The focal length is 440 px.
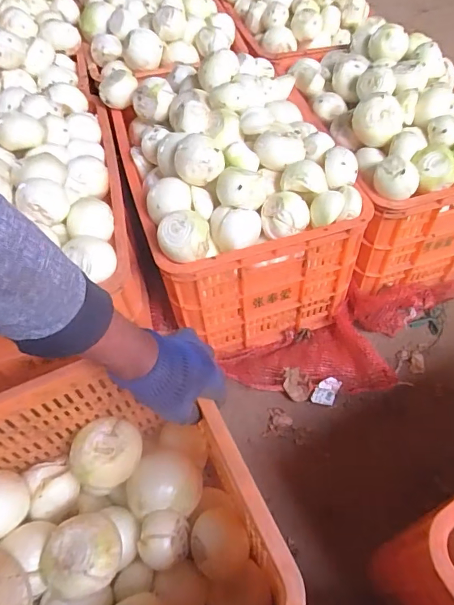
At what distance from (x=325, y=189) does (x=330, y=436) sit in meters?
0.437

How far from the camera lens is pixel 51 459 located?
0.688 meters

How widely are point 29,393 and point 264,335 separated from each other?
1.545ft

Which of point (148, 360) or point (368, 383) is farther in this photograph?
point (368, 383)

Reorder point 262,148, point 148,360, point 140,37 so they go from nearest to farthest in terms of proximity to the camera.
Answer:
point 148,360 < point 262,148 < point 140,37

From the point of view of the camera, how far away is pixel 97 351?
1.383 ft

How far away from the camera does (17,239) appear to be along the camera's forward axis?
1.085 ft

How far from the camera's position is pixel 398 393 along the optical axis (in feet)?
2.714

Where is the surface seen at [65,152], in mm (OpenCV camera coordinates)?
(-278, -262, 792)

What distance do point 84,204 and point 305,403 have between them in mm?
522

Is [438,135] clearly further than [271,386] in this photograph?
No

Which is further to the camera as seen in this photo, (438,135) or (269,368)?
(269,368)

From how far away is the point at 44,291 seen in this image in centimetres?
35.6

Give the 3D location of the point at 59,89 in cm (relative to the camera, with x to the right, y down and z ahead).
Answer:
(-32.5, -41.8, 88.8)

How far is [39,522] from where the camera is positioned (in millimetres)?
625

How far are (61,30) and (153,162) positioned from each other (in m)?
0.503

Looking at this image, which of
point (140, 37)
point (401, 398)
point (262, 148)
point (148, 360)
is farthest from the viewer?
point (140, 37)

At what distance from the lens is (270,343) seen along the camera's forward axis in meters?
0.910

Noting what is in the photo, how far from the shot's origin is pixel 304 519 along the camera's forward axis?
0.741 meters

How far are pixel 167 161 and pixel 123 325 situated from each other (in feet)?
1.253

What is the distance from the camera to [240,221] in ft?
2.242

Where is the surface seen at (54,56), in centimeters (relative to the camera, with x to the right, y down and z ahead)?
(-37.5, -54.0, 99.2)

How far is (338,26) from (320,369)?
0.845 meters
